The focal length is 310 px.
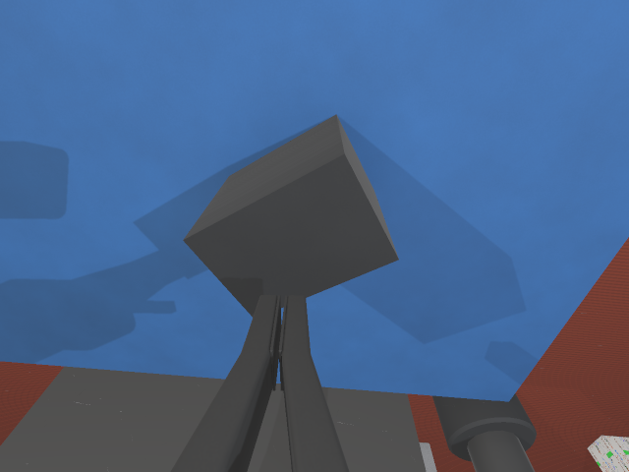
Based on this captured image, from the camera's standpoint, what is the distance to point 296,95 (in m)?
0.18

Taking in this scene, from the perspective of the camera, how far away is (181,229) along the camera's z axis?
0.743ft

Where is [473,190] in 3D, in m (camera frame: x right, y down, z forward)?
(0.104, -0.030, 0.206)

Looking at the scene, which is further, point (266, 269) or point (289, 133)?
point (289, 133)

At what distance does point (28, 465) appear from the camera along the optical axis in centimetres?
47.8

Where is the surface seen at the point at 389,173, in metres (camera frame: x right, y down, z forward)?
(0.048, -0.040, 0.201)

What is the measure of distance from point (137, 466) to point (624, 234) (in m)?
0.67

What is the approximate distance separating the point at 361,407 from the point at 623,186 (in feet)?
1.82

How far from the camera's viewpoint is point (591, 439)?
1.92 m

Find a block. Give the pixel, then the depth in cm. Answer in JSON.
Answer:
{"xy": [294, 221], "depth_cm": 13.1}

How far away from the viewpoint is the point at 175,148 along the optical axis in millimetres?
196

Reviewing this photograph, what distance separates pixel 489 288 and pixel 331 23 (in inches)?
8.57

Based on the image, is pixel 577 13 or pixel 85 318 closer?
pixel 577 13

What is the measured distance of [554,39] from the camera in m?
0.16

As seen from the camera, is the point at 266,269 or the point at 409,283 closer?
the point at 266,269

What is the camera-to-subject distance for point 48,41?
0.17 m

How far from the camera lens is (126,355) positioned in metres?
0.30

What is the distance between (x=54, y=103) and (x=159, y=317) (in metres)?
0.17
